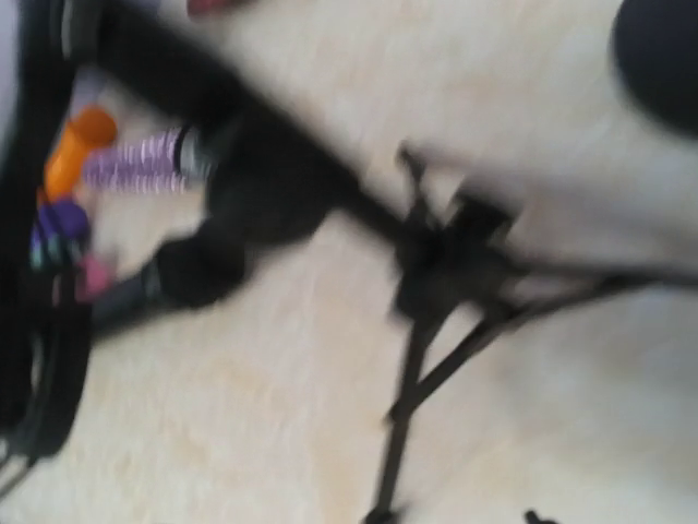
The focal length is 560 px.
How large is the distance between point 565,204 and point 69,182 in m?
0.499

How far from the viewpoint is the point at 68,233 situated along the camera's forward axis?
473 mm

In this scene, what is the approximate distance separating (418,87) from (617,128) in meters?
0.120

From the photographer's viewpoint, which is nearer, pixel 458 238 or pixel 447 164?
pixel 458 238

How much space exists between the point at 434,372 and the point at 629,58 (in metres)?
0.160

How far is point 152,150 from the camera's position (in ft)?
1.255

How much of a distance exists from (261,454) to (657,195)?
0.216m

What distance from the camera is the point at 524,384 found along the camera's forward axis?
20.5 cm

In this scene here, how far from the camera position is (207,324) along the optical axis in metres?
0.334

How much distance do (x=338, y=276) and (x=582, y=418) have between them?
0.141 metres

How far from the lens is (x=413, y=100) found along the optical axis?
302mm

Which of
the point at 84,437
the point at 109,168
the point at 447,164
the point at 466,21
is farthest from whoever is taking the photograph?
the point at 109,168

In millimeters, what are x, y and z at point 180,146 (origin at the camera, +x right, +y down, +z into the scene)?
(-107, -76, 354)

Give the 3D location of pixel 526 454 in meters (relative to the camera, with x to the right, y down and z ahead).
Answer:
(0.067, 0.071, 0.194)

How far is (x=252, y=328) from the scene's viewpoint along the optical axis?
0.308 meters

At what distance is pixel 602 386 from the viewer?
0.186 metres

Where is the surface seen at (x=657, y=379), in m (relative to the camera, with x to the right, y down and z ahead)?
(0.109, 0.041, 0.176)

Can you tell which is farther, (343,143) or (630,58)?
(343,143)

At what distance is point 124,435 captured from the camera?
34.4cm

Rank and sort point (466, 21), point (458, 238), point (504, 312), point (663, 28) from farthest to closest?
1. point (466, 21)
2. point (663, 28)
3. point (504, 312)
4. point (458, 238)

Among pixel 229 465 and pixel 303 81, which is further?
pixel 303 81

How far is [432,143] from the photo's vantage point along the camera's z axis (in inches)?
11.09

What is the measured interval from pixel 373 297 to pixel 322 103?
0.150 m
